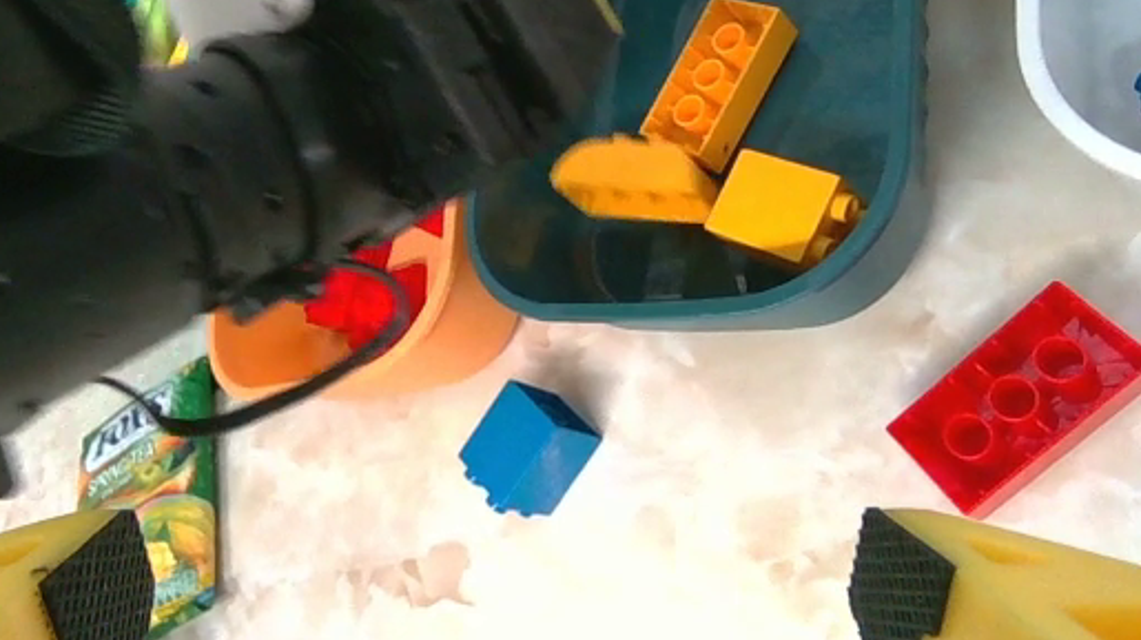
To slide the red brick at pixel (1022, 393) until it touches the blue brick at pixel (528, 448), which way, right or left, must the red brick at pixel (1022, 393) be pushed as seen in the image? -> left
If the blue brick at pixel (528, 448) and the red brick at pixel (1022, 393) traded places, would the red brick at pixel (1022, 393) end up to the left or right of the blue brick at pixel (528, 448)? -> left
